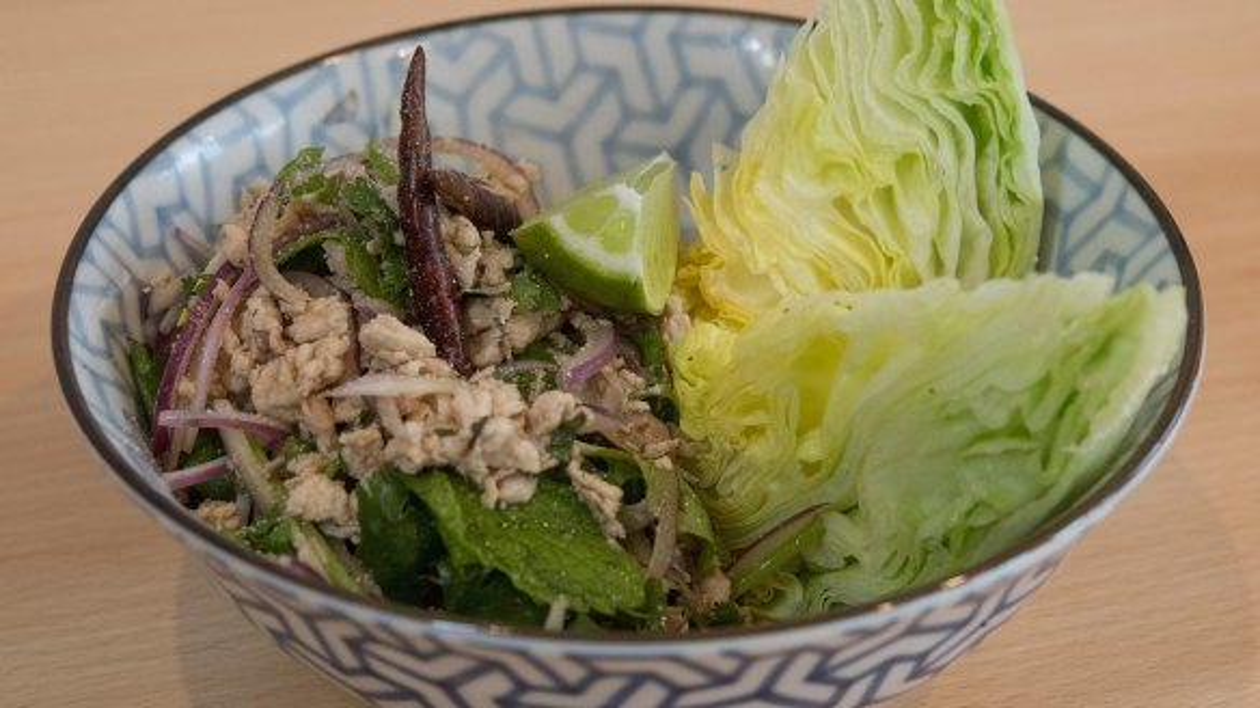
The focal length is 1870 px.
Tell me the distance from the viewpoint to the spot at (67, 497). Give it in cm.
About 41.0 centimeters.
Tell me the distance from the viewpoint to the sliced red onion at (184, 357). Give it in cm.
About 36.0 centimeters.
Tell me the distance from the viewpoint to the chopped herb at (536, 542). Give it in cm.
About 32.4 centimeters.
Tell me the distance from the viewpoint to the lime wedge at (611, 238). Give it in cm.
About 37.4 centimeters.
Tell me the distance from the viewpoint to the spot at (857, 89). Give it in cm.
About 37.9 centimeters.
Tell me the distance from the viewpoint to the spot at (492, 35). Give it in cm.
About 43.9 centimeters.
